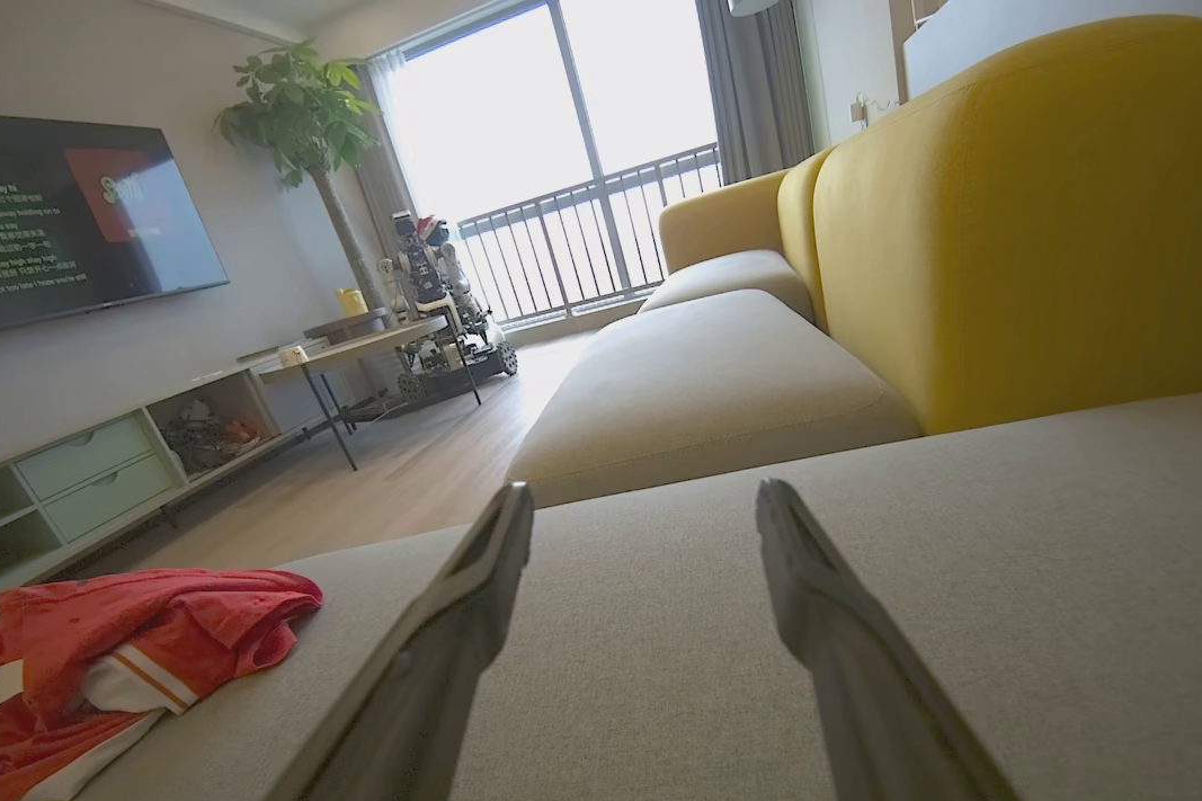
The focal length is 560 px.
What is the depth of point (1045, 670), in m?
0.236
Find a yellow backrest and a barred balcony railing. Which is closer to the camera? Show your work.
Yellow backrest: at (1047, 206), depth ≈ 50.7 cm
Barred balcony railing: at (561, 255), depth ≈ 357.3 cm
Compare the depths: 50.7 < 357.3
Answer: yellow backrest
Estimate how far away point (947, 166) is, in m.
0.545
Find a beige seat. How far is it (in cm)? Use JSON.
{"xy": [711, 390], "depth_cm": 81.1}
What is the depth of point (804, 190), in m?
1.540
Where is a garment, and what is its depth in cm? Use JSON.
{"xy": [131, 643], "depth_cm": 36.7}
